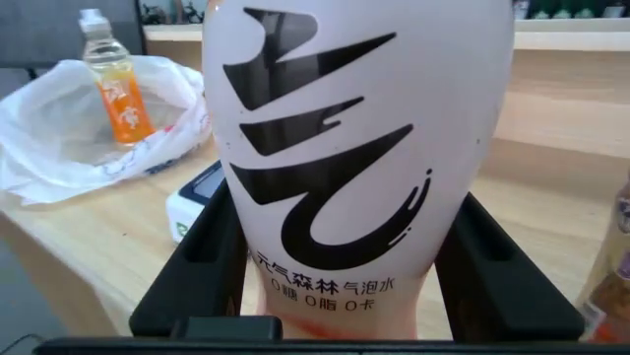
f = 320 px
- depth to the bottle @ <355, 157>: 6.4 centimetres
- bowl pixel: bowl not visible
